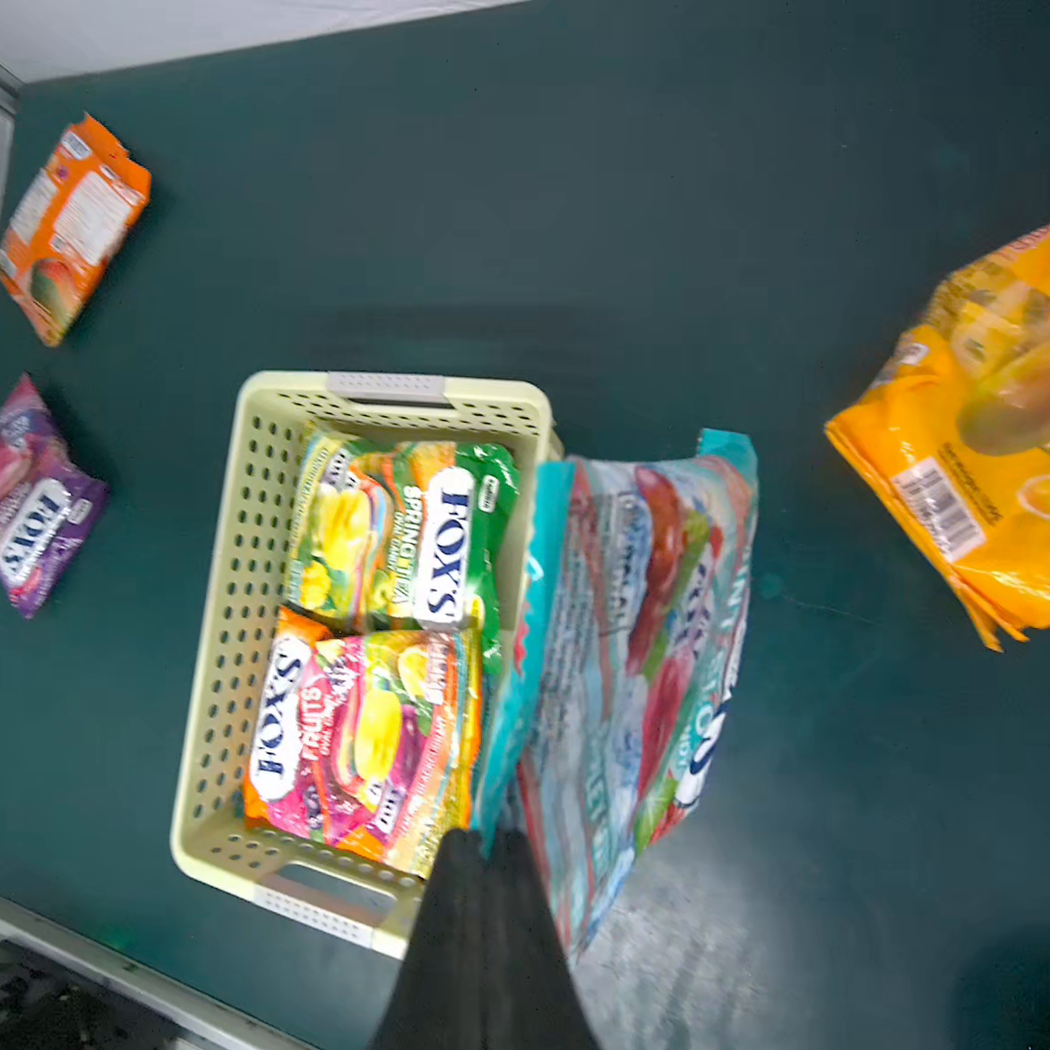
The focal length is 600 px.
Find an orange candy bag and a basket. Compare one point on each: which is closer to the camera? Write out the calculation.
Orange candy bag: at (85, 199), depth: about 55.8 cm
Basket: at (341, 879), depth: about 37.2 cm
Depths: 37.2 < 55.8
Closer to the camera: basket
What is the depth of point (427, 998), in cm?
6.6
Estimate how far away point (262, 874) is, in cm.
36.6
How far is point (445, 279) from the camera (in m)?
0.457
